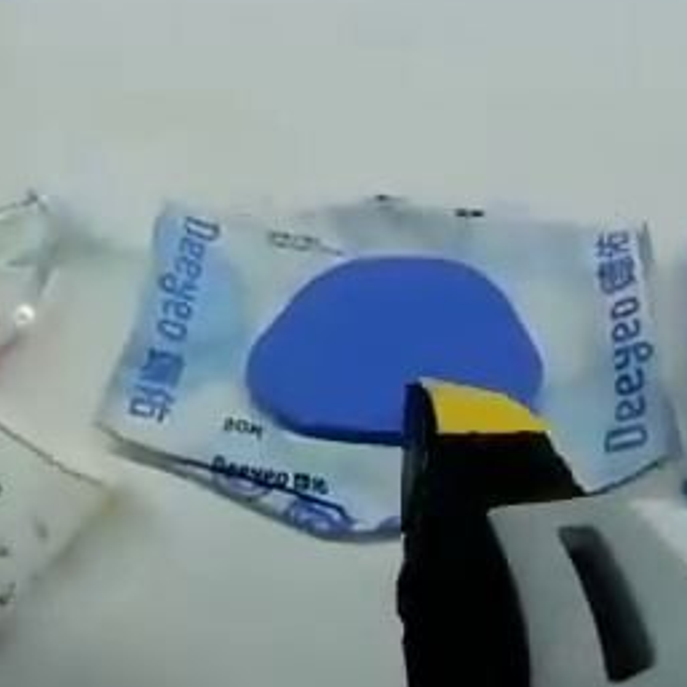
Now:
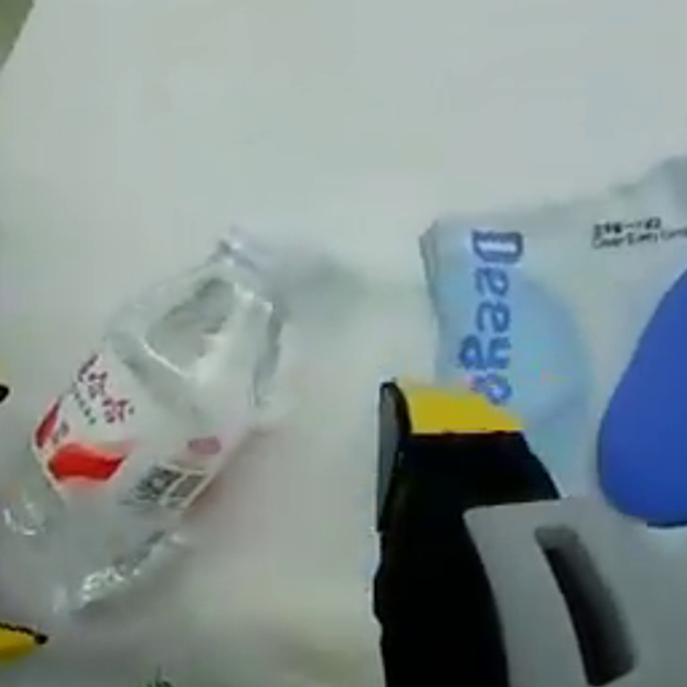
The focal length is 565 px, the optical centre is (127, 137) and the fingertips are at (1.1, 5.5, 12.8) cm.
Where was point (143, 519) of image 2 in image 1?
out of view
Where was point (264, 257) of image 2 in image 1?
[55, 207]
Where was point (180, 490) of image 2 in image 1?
out of view
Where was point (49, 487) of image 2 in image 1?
out of view
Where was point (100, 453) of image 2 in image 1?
out of view
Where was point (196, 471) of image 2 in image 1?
out of view
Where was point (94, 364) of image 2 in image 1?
out of view
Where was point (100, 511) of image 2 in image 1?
out of view
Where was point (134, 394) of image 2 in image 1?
out of view
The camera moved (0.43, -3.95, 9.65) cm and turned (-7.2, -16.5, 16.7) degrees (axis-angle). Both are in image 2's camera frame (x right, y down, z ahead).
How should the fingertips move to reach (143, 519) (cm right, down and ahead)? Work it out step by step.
Match in image 1: out of view, so can't triangulate
Depth ≈ 15.1 cm
Right of the camera ≈ 0.5 cm
Down from the camera ≈ 12.3 cm
From the fingertips = (right, down, depth) − fingertips = (0.5, 12.3, 15.1) − (1.1, 5.5, 12.8) = (-0.6, 6.8, 2.3) cm
If I closed now, would that point be between the fingertips? no
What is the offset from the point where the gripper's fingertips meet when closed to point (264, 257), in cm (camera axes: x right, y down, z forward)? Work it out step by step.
Match in image 1: (55, 207)
Lens distortion: small
With the camera's turn undone = (55, 207) rotated by (7.2, 16.5, -16.7) degrees = (230, 130)
Shift in y = 130 − 257 = -127 px
Pixels from centre = 130 − 137 = -7 px
Depth = (focal length × move down − pixels from centre × move ahead) ÷ shift = (565 × (-3.95) − (-7) × 9.65) ÷ (-127) = (-2231.75 − (-67.55)) ÷ (-127) = -2164.2 ÷ (-127) = 17.0 cm
Right of the camera ≈ 4.3 cm
Down from the camera ≈ 3.7 cm
From the fingertips = (right, down, depth) − fingertips = (4.3, 3.7, 17.0) − (1.1, 5.5, 12.8) = (3.2, -1.8, 4.2) cm
If I closed now, would that point be between the fingertips? no
